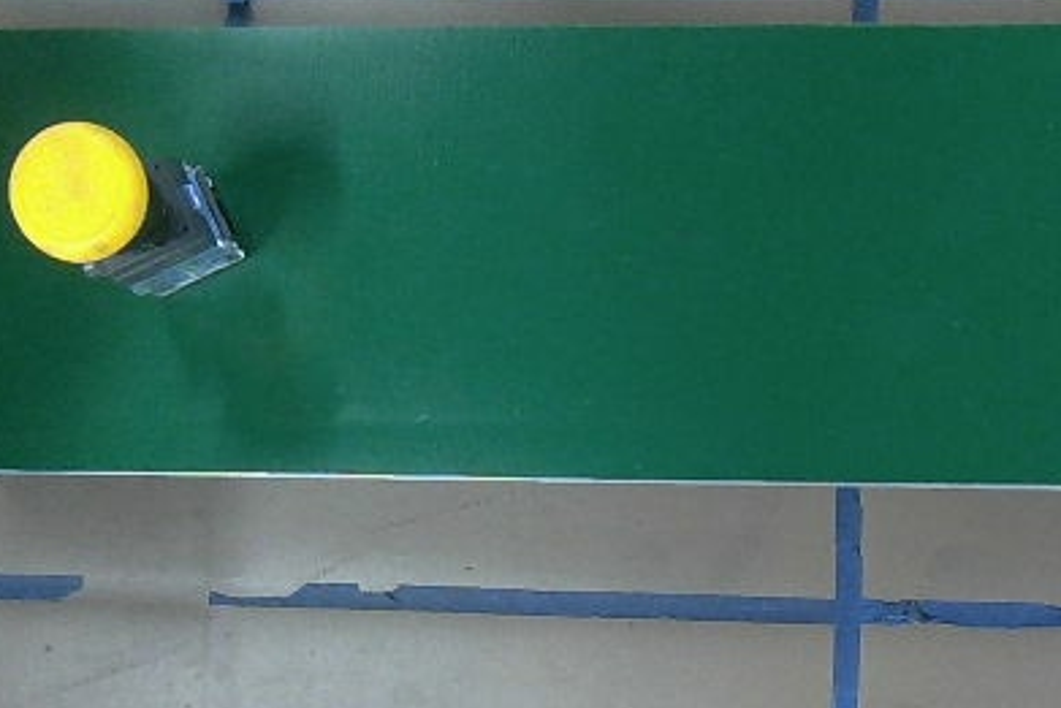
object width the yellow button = 0.038 metres
